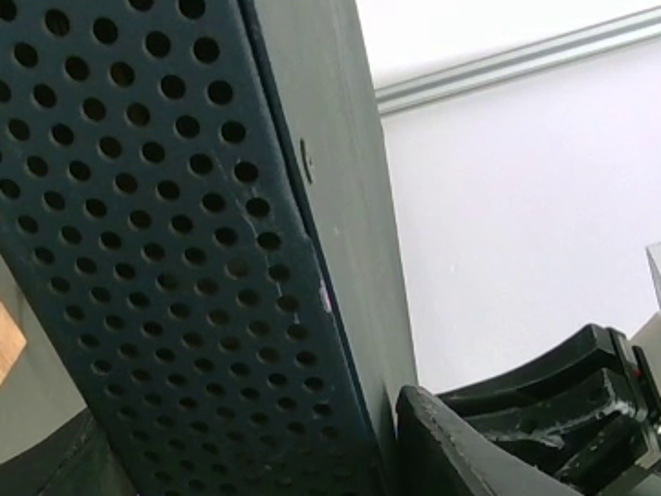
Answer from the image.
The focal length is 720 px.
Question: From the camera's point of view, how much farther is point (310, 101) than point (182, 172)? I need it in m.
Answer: 0.023 meters

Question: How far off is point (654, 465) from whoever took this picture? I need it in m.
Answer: 0.317 meters

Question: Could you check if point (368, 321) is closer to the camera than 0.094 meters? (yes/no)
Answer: No

